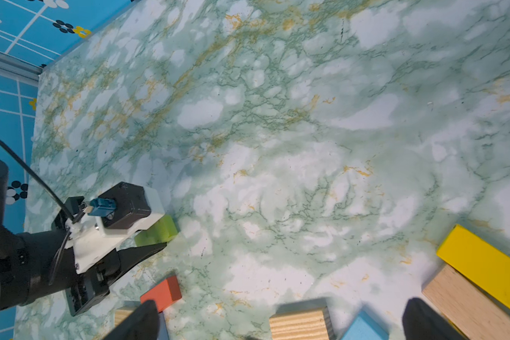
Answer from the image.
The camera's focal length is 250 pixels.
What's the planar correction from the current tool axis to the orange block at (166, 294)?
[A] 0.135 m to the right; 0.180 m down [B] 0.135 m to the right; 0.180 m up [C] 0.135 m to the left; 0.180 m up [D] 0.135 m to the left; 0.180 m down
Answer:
[D]
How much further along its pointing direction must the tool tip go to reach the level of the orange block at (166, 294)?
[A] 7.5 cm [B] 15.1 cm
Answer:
[B]
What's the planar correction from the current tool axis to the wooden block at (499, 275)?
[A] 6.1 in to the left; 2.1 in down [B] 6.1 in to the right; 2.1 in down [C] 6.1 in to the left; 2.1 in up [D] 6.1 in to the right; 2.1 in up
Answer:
[B]
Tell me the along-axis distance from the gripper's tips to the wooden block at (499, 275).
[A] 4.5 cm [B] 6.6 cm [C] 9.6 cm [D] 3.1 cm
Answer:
[B]
